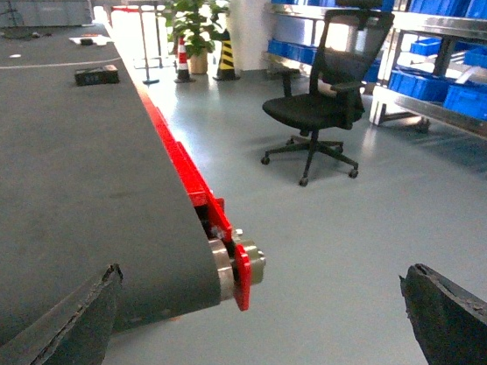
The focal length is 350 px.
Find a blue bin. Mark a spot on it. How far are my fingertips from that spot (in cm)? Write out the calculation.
Where the fingertips would meet: pixel (259, 275), depth ≈ 10.1 cm
Blue bin: pixel (429, 3), depth ≈ 239.7 cm
Forward = object depth - fingertip depth = 239.7 - 10.1 = 229.6 cm
Right of the fingertips ≈ 136.8 cm
Down from the fingertips ≈ -134.5 cm
Total distance = √(forward² + right² + down²) = √(229.6² + 136.8² + (-134.5)²) = 299.2 cm
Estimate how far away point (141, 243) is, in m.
0.46
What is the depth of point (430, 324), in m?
0.09
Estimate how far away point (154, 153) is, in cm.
71.1
